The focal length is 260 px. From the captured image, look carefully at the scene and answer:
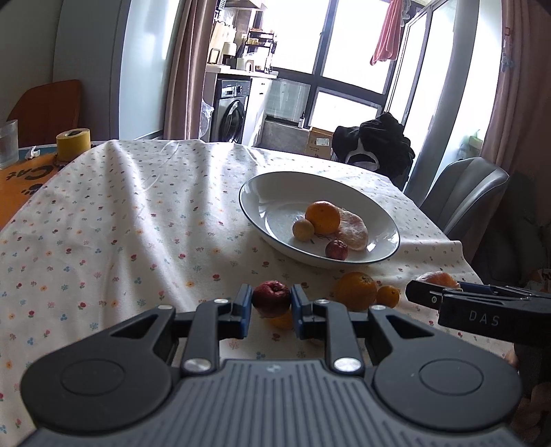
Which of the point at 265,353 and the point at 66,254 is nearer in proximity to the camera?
the point at 265,353

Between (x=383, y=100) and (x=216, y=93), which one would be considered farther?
(x=383, y=100)

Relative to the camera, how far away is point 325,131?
2.511 m

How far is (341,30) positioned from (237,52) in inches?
46.97

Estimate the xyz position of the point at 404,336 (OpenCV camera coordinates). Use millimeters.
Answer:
(46, 38, 75)

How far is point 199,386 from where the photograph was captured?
0.050 m

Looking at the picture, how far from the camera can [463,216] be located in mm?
798

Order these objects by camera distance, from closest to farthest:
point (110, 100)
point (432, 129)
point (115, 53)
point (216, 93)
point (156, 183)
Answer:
point (156, 183), point (115, 53), point (110, 100), point (432, 129), point (216, 93)

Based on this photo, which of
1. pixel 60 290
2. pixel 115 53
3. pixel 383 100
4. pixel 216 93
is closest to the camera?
pixel 60 290

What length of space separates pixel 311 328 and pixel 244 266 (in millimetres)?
162

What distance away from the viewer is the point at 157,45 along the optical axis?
32.50 inches

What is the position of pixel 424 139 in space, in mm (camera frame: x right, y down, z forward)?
(840, -496, 1163)

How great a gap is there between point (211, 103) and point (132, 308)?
1632mm

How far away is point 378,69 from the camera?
221.0 centimetres

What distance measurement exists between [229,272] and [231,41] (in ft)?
9.084

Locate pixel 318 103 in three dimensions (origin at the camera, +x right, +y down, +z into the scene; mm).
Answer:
(530, -1444, 2663)

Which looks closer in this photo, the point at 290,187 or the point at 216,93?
the point at 290,187

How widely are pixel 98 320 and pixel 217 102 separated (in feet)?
5.511

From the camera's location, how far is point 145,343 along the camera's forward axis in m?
0.063

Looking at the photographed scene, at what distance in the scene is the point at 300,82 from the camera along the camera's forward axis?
8.353 feet

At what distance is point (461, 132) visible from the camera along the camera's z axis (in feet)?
3.398

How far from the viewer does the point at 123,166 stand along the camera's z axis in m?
0.361

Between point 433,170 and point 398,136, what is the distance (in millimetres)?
272
